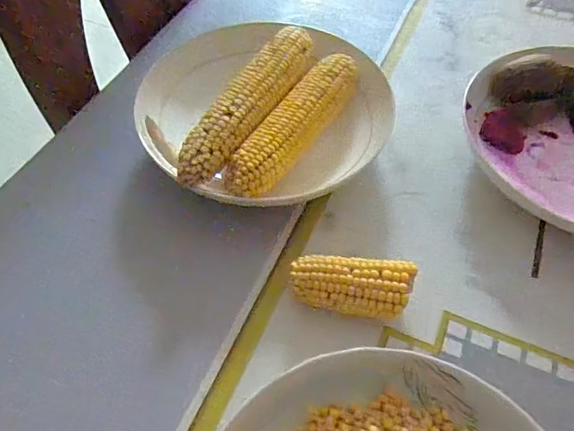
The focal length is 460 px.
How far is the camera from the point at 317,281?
11.52 inches

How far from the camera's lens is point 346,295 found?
288mm

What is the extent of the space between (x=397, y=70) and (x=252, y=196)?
23.1 cm

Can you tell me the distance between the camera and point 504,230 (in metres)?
0.349

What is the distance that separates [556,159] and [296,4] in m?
0.317

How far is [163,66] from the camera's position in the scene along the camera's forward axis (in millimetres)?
403

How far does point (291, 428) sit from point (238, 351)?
67 mm

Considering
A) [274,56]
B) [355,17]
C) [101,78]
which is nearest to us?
[274,56]

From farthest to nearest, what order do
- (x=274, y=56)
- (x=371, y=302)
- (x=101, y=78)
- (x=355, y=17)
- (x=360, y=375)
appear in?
(x=355, y=17), (x=101, y=78), (x=274, y=56), (x=371, y=302), (x=360, y=375)

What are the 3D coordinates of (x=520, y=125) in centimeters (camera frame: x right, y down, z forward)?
(19.8, -7.6, 38.9)

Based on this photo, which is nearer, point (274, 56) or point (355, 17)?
point (274, 56)

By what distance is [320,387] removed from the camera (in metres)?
0.254

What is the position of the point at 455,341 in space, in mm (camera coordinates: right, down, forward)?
(111, 83, 301)

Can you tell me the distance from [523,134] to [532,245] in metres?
0.103

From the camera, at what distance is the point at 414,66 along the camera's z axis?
1.507ft

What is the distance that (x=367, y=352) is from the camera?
0.258 metres

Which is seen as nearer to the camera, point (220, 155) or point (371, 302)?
point (371, 302)

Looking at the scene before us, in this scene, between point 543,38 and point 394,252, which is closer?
point 394,252

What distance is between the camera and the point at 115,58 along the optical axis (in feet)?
1.570

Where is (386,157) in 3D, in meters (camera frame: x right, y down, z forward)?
(0.085, -0.049, 0.390)

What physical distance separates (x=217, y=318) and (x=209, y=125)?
13.7 centimetres

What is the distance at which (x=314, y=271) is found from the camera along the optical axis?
0.966 ft
